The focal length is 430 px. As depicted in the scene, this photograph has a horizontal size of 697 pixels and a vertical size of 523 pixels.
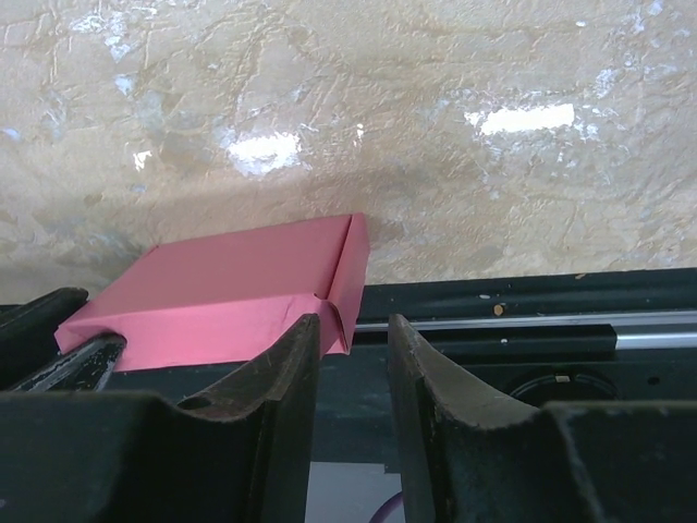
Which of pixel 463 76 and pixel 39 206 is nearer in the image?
pixel 463 76

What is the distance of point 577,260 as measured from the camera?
0.221m

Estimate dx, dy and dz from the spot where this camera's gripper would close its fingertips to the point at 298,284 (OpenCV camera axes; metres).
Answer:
(-0.021, -0.011, 0.016)

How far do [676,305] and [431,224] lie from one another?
0.150m

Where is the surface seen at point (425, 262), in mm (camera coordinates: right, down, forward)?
(37, -3, 233)

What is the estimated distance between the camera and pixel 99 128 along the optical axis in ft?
0.708

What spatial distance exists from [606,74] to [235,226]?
7.43 inches

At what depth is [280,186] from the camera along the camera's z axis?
0.220 meters

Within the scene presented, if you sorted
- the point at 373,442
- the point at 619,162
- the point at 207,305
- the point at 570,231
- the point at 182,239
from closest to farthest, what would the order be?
the point at 207,305, the point at 619,162, the point at 570,231, the point at 182,239, the point at 373,442

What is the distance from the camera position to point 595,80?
17.5 cm

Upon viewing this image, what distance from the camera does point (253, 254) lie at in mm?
202

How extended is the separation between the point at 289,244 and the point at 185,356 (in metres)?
0.067

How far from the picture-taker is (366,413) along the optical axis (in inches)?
11.48

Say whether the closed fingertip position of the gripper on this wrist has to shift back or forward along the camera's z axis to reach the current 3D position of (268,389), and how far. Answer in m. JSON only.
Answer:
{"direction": "back", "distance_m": 0.070}

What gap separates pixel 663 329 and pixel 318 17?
0.795 ft

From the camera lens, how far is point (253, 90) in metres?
0.197

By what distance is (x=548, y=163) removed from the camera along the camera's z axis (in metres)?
0.196

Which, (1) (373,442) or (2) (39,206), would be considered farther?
(1) (373,442)

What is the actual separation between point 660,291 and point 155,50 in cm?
28.8

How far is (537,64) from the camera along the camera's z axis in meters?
0.175

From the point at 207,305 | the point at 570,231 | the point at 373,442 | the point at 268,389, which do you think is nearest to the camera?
the point at 268,389

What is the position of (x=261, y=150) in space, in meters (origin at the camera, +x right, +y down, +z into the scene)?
(-0.047, -0.058, 0.211)

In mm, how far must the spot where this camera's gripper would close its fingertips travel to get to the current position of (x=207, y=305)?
59

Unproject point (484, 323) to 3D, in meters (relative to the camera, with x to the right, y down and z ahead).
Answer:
(0.078, 0.034, 0.265)

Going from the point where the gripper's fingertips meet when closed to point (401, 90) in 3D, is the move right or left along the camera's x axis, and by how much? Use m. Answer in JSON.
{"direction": "right", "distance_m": 0.021}

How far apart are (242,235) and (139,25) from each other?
10.5 centimetres

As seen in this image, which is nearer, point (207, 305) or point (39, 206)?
point (207, 305)
